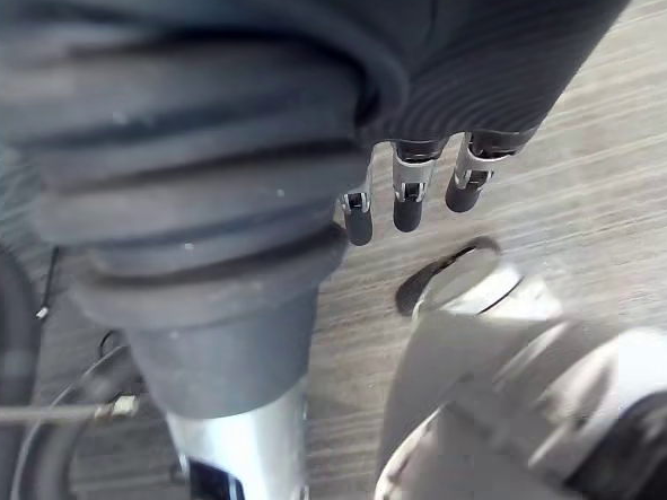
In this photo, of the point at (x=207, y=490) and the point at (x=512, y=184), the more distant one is the point at (x=512, y=184).
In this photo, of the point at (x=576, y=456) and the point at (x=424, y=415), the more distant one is the point at (x=424, y=415).
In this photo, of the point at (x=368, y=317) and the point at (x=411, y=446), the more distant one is the point at (x=368, y=317).
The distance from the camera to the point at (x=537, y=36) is 73 millimetres.
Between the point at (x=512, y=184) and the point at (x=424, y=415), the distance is 508 millimetres.
